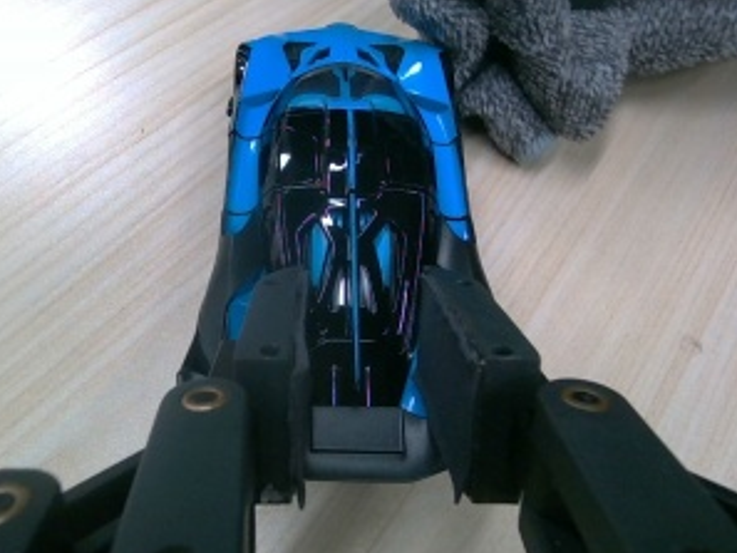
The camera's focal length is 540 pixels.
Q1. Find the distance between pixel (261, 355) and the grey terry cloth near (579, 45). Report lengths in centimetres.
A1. 14.5 cm

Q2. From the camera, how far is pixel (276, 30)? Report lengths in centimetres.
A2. 20.5 cm

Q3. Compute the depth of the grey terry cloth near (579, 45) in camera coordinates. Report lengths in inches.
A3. 6.5 in

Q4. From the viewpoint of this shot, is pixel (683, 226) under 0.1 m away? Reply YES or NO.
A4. NO

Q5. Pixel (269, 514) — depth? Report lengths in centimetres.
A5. 11.8 cm

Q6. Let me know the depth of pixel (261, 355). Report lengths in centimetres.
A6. 7.2 cm

